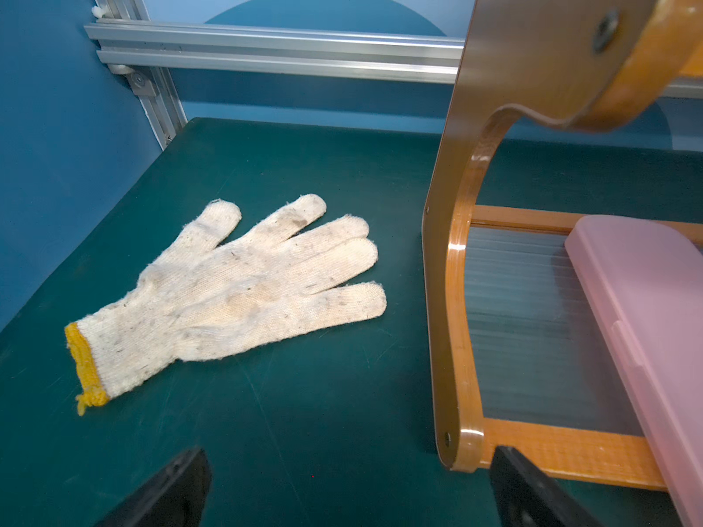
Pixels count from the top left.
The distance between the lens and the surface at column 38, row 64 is 26 cm.
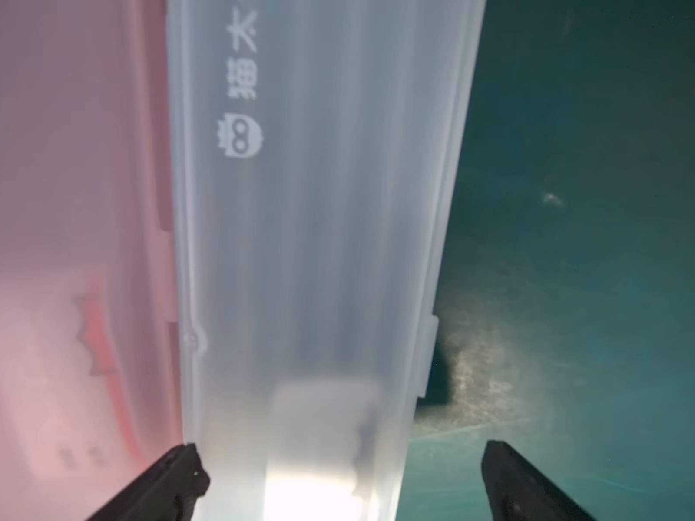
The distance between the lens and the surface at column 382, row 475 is 10 cm.
